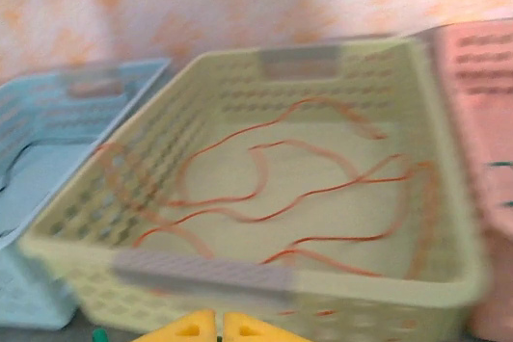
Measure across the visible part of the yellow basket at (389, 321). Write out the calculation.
Real size ≈ 21.5 cm
Edges: (98, 152), (473, 223)
Size in pixels = √((473 - 98)² + (223 - 152)²) = 382 px
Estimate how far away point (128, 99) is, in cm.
43.9
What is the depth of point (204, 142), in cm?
39.5
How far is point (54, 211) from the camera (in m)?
0.213
